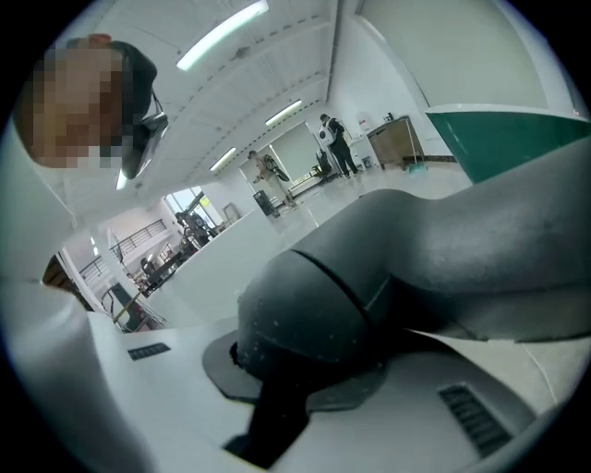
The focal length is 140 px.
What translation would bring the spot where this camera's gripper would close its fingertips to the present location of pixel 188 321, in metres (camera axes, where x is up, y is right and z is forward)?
(-0.452, -0.662, 0.516)

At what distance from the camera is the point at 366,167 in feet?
11.30

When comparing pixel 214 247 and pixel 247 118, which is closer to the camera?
pixel 214 247

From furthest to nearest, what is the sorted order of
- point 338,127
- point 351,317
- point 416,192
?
point 338,127, point 416,192, point 351,317

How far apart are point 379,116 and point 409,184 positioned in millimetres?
1988

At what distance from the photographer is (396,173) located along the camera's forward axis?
177.9cm

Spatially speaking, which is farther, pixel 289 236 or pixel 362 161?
pixel 362 161

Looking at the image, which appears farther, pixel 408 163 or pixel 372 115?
pixel 372 115

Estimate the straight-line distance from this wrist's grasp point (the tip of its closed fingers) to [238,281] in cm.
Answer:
104.5

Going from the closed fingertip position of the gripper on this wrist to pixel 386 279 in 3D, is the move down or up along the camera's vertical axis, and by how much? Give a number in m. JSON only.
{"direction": "up", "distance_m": 0.026}

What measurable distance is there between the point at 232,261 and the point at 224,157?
4.34 metres

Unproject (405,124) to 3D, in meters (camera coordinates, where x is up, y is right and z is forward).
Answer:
(1.623, 1.503, 1.371)

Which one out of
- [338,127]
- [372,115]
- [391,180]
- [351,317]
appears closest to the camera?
[351,317]

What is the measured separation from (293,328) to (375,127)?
3.74 m

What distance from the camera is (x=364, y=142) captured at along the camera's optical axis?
3.09 m

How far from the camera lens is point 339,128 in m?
2.72

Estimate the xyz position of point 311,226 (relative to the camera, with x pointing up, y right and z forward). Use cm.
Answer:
(13.7, 13.9, 176.9)

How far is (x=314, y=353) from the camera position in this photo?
0.07 meters

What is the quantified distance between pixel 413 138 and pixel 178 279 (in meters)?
3.01

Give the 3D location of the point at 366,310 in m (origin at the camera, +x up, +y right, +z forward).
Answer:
(-0.045, 0.040, 0.076)

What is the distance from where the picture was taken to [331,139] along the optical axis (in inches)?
109.00

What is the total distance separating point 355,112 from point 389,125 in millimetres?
2058

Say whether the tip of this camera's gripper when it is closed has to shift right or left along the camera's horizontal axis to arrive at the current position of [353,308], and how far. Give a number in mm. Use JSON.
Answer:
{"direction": "right", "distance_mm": 39}

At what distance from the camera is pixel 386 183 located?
1640 millimetres

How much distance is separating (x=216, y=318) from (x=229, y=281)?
275 mm

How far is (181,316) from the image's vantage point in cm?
60.3

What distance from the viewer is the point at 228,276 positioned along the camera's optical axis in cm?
92.8
